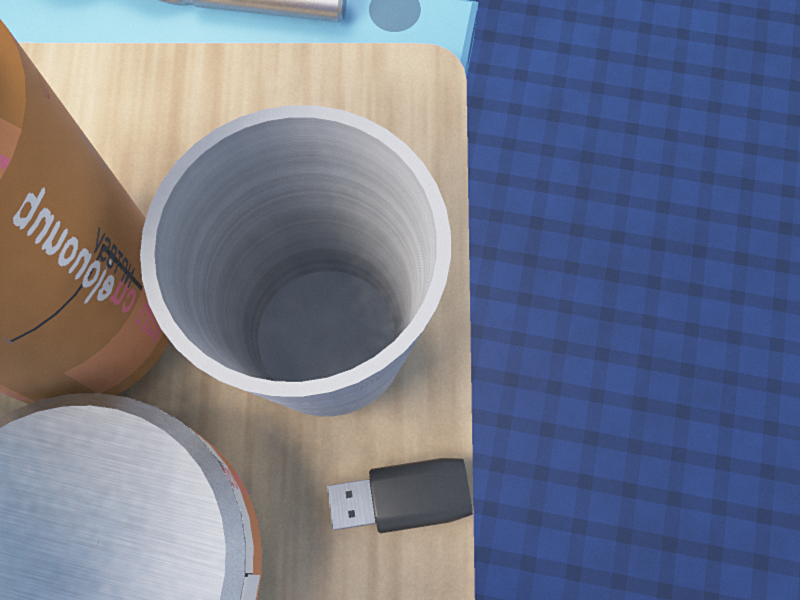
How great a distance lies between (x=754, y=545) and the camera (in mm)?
881

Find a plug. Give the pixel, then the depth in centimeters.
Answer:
(403, 496), 24.6 centimeters

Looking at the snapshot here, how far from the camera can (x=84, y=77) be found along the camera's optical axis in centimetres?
29.6

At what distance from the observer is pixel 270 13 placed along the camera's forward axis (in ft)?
0.983

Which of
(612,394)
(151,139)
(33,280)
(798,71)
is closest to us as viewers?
(33,280)

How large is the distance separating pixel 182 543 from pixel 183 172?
0.292 feet

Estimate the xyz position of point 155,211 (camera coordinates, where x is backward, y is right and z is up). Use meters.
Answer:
(-0.195, -0.053, 0.019)

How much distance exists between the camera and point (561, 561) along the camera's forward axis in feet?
2.881

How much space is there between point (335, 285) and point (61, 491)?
0.095m

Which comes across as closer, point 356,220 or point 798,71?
point 356,220

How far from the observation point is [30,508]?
0.221 meters

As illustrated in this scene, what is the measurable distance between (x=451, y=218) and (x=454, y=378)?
0.050m

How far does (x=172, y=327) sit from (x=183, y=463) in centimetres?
5.1

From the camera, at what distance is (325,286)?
0.269 meters

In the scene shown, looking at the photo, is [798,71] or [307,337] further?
[798,71]

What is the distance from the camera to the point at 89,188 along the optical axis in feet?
0.627

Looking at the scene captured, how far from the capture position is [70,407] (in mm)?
228

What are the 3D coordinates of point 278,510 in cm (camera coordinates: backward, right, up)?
(-25.4, -3.4, -5.9)
